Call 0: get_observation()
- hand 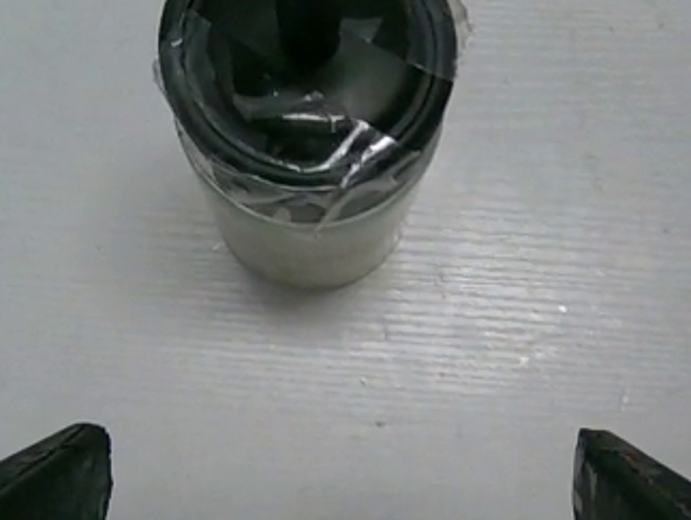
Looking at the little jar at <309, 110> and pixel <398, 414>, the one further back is pixel <398, 414>.
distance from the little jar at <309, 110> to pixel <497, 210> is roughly 0.13 m
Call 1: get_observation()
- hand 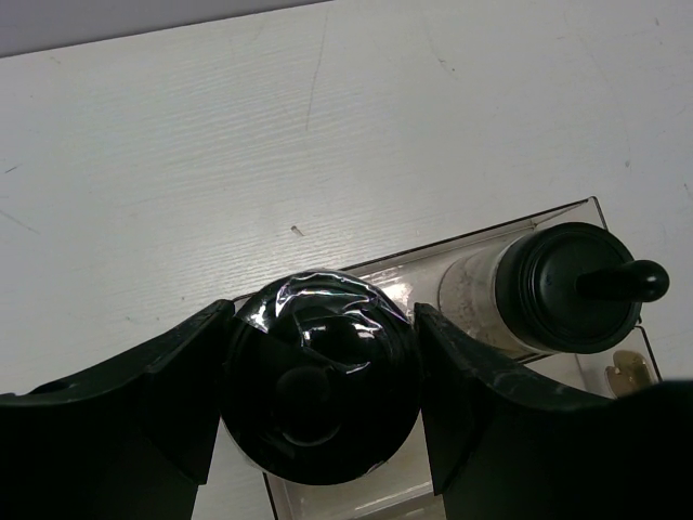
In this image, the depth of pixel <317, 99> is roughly 0.31 m.
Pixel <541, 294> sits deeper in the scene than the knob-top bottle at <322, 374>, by 0.08 m.
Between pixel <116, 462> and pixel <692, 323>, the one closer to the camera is pixel <116, 462>.
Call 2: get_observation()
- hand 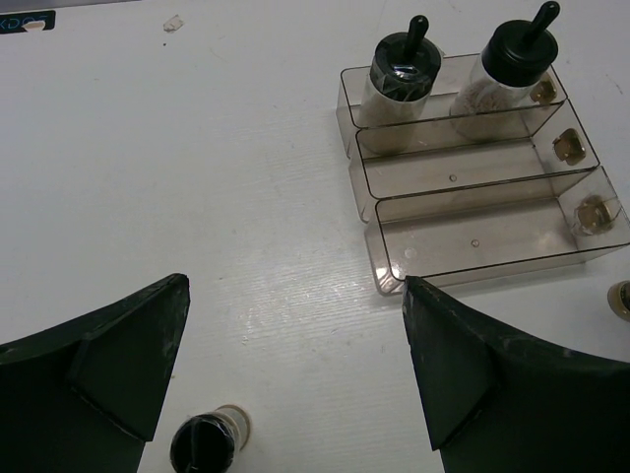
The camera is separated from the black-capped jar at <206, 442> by 0.24 m.
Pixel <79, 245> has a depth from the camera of 0.40 m.
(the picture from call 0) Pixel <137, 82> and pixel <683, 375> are 0.21 m apart.
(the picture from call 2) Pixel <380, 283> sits 0.39 m from the camera.
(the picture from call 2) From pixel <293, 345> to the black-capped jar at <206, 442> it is 0.14 m.
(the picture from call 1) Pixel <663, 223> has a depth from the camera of 0.33 m.
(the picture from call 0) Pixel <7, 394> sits 0.26 m from the camera.
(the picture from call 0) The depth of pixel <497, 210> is 0.28 m.
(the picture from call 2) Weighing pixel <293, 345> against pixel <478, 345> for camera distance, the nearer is pixel <478, 345>.
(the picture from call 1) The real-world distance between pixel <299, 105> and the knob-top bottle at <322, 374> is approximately 0.25 m.
